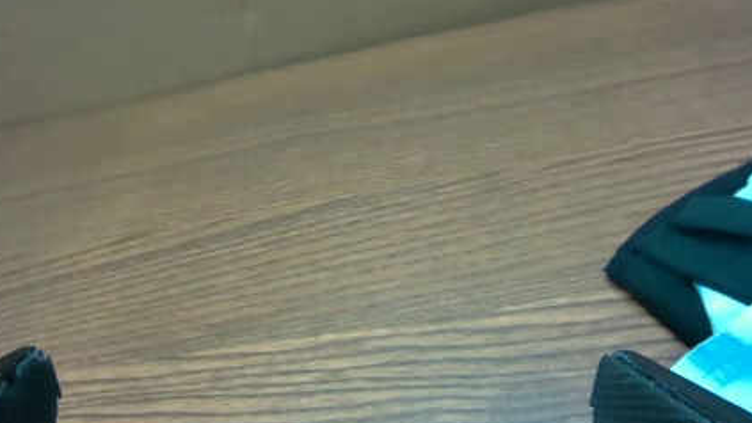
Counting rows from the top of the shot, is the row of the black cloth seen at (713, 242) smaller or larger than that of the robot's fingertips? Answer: smaller
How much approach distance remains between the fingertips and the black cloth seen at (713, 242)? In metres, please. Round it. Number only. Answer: 0.17
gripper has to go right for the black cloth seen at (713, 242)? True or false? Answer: true
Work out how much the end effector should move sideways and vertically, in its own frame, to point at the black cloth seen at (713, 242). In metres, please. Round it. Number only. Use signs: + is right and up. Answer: 0.19, -0.08
